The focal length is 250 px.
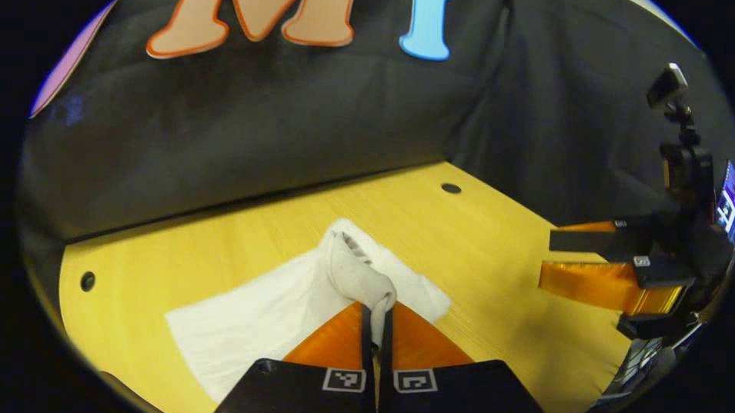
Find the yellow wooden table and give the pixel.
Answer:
[196,258]

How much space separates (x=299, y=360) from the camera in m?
0.076

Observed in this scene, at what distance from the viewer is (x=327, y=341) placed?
0.301 ft

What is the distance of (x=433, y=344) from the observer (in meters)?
0.087

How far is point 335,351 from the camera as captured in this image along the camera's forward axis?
8.4 centimetres

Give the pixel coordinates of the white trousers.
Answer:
[258, 311]

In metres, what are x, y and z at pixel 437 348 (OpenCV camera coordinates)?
(0.028, 0.068, 0.084)

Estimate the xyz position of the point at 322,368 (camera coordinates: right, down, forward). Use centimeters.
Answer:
(-1.7, 6.4, 6.7)

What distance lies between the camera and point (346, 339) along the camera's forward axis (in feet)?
0.307

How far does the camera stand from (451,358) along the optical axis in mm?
75

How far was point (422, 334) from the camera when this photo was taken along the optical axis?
9.6 cm

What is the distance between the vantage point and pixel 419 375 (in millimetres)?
64
